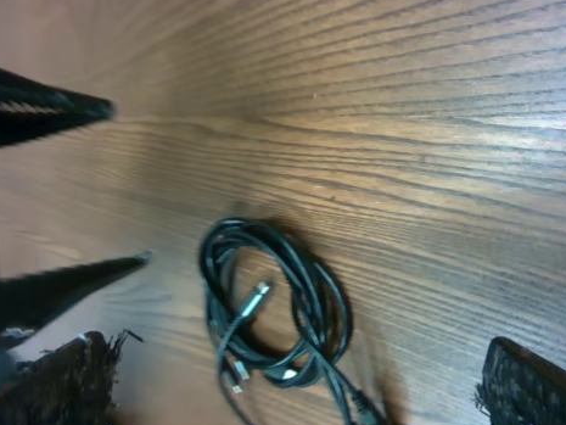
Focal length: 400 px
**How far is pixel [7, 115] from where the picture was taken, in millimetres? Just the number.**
224

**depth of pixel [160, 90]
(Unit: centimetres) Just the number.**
34.7

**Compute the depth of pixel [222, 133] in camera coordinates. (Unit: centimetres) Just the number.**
30.2

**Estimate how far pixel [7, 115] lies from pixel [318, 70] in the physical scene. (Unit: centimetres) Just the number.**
17.7

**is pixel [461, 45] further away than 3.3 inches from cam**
Yes.

